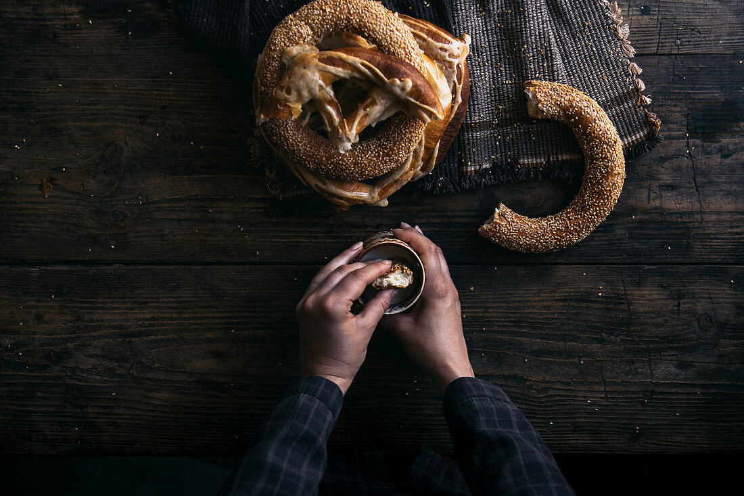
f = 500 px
What is the distance between the spot at pixel <655, 330> and the small ceramic bowl at <395, 254>, measured point to point?
1. 84 mm 2. 558 mm 3. 296 mm 4. 157 mm
Answer: 3.
Where along the depth axis is the spot at pixel <130, 123>, counting from the camera?
1. 244 mm 2. 527 mm 3. 113 mm
Answer: 2.
Find the depth of the small ceramic bowl.
1. 471 mm 2. 191 mm 3. 300 mm 4. 739 mm
Answer: 1.
What's the camera depth reading for the spot at pixel <655, 330>?
1. 272 mm 2. 533 mm
Answer: 2.
Which is closer to where the photo was taken from, the spot at pixel <199, 285> or the spot at pixel <405, 138>?
1. the spot at pixel <405, 138> 2. the spot at pixel <199, 285>
Answer: 1.
